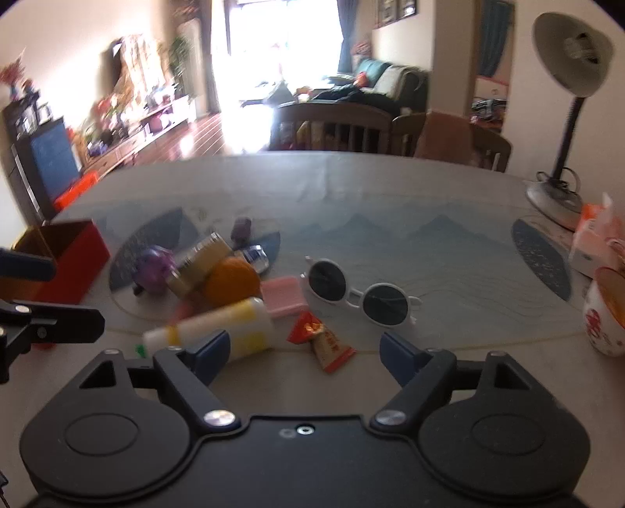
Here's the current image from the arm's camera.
- How far is the empty red tin seen at column 74, row 258 from me, looking through this camera?
- 0.28 meters
- what depth is the counter seen at column 391, row 195 at
- 0.45 meters
- Judging from the image, how far is the empty red tin seen at column 74, row 258 from the counter seen at column 391, row 195?
- 0.47 meters
- Compare the depth of the surface at column 91, row 99 and the surface at column 345, row 222. Which is farther?
- the surface at column 91, row 99
- How far is the surface at column 343, row 62 from me, looking through this camera?
- 3.81 meters
- From the camera's point of view, which is nearer: the surface at column 158, row 109 or the surface at column 110, row 151?
- the surface at column 110, row 151
- Determine whether the surface at column 421, row 313 is positioned at a distance of less than 0.21 meters from the camera.
- no
